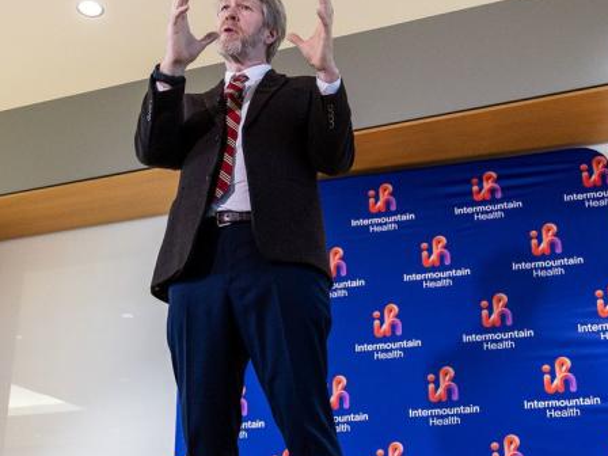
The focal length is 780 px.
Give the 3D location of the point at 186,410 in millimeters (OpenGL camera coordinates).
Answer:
(-243, -378, -1590)

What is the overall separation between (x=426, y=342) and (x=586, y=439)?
2.42 feet

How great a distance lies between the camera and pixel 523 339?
10.3 ft

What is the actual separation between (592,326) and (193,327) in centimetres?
201

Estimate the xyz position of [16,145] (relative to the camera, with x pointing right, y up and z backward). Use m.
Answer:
(-1.50, 0.42, -4.16)

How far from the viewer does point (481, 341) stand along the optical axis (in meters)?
3.21

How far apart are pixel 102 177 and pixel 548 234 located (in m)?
2.10

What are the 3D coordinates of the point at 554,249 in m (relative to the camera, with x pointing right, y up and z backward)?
(1.05, -0.09, -3.25)

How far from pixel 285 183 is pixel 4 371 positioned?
3051 millimetres

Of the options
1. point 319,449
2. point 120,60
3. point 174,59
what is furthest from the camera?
point 120,60

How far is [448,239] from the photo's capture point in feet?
11.2

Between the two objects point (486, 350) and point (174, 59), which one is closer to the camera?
point (174, 59)

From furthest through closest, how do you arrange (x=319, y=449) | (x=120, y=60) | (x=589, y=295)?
(x=120, y=60)
(x=589, y=295)
(x=319, y=449)

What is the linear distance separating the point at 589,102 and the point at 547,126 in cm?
22

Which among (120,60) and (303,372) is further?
(120,60)

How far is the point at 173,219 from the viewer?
1.72m

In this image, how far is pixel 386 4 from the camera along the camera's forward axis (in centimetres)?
353

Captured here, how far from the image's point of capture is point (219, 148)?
173cm

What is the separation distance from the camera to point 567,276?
318cm

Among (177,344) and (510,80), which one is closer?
(177,344)

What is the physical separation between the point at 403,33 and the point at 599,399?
1806 mm

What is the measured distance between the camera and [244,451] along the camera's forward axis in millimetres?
3347

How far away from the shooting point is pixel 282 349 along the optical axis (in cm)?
151
